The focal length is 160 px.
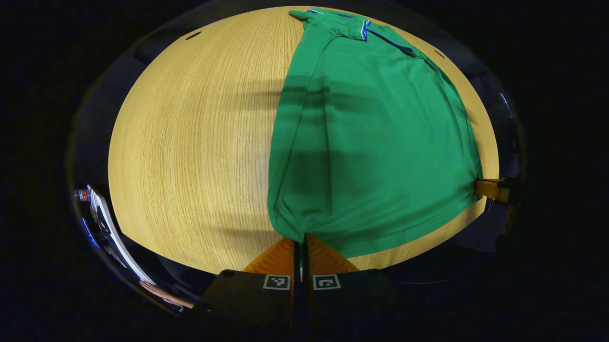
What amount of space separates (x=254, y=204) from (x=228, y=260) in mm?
125

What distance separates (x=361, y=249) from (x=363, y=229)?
38 mm

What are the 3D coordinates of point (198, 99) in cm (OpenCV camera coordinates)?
(-16.3, -13.0, 16.7)

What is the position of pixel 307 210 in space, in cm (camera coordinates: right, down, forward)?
(0.5, 4.9, 16.9)

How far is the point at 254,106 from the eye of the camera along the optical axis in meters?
0.17

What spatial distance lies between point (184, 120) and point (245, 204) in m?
0.17

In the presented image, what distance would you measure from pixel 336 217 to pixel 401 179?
0.11 meters

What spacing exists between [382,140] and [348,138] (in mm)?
49

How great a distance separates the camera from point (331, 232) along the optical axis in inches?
6.70

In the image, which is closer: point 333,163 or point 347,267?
point 347,267

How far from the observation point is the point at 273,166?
167mm

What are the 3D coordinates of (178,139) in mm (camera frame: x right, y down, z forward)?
(-185, -57, 164)

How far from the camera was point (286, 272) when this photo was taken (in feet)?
0.26

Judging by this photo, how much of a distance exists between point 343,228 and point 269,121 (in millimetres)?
174

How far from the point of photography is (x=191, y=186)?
17.2cm

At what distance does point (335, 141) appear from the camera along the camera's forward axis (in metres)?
0.17

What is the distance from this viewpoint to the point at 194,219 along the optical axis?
17.5cm

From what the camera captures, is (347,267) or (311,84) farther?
(311,84)

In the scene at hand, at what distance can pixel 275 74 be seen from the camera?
0.17m

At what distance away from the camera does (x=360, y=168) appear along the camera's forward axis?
172mm

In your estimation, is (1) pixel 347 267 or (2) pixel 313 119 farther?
(2) pixel 313 119
